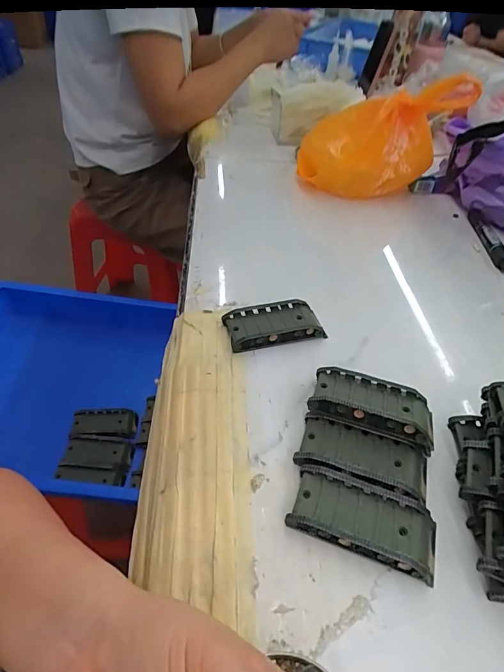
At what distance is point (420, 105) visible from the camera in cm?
55.3

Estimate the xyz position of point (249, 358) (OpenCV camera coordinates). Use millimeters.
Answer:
(-3, 21, 377)

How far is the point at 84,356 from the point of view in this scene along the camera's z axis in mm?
798

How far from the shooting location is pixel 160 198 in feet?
3.007

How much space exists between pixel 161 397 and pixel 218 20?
6.357 feet

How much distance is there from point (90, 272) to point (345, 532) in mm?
1218

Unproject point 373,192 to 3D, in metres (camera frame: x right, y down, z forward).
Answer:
(0.185, -0.218, 0.609)

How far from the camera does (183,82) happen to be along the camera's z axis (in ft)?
2.343

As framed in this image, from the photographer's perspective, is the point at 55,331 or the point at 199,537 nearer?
the point at 199,537

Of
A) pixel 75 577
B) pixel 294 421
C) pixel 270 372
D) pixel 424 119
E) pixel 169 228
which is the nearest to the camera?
pixel 75 577

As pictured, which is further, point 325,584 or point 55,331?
point 55,331

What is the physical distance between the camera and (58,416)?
810 mm

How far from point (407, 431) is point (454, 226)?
16.41 inches

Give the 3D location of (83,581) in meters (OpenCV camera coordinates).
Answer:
(-0.084, 0.122, 0.200)

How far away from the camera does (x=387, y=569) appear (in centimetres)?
26.0

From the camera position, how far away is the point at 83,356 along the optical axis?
797 millimetres

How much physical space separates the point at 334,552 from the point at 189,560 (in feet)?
0.312

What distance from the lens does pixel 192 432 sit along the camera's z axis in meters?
0.307

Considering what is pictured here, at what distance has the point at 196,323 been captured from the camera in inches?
15.80

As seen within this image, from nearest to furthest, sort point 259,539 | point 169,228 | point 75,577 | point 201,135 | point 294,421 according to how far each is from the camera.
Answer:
1. point 75,577
2. point 259,539
3. point 294,421
4. point 201,135
5. point 169,228

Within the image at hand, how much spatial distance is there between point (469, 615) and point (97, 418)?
1.777 ft

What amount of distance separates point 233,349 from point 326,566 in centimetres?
19.1

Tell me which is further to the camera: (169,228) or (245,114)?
(169,228)
